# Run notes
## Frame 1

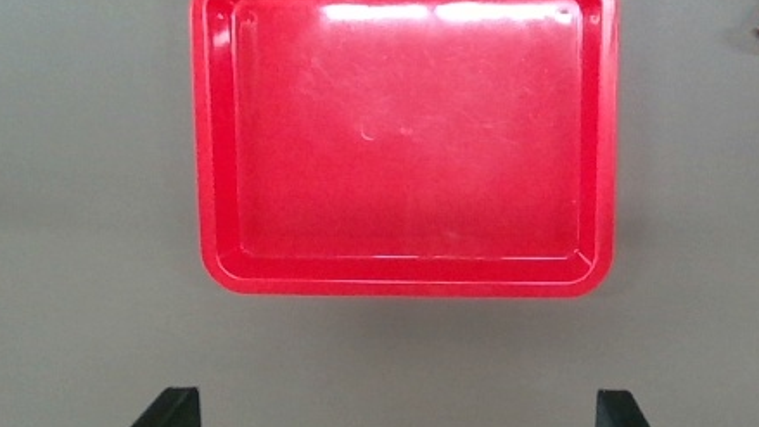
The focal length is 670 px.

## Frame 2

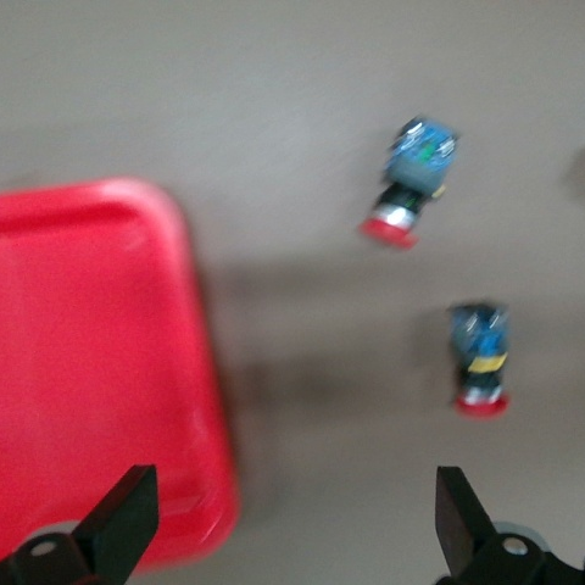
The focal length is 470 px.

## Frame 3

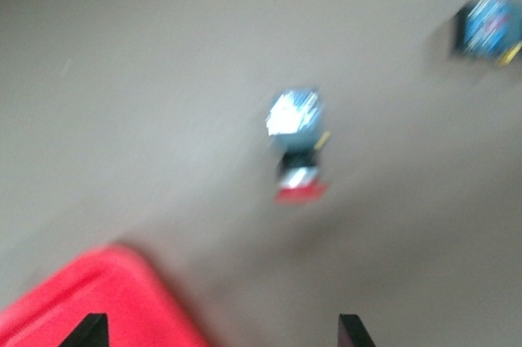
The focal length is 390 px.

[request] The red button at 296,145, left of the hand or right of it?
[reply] right
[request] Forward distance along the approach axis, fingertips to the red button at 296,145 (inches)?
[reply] 6
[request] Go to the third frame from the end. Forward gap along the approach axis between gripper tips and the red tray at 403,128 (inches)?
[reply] 16
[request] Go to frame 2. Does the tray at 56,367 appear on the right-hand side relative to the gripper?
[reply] no
